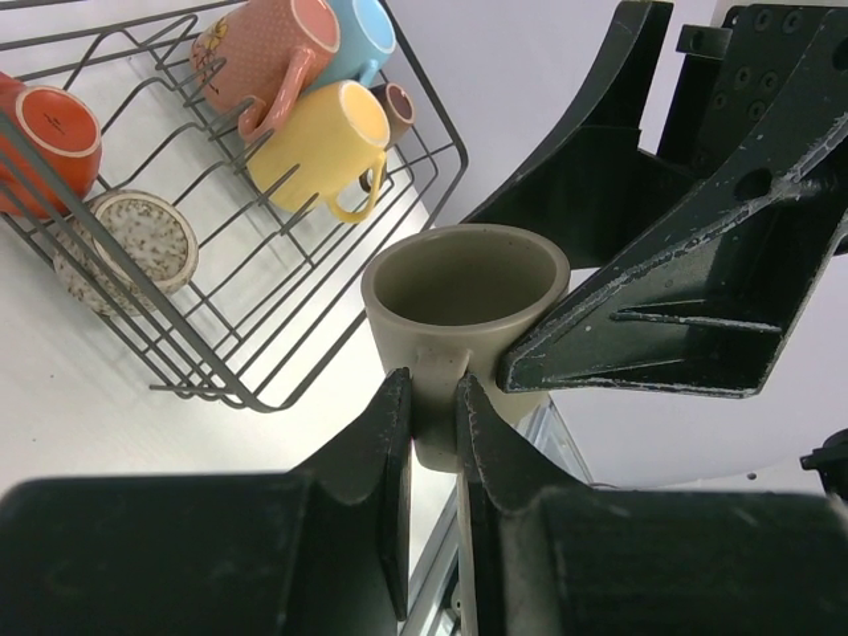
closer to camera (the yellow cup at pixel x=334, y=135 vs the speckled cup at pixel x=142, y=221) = the speckled cup
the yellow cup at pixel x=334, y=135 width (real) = 4.0in
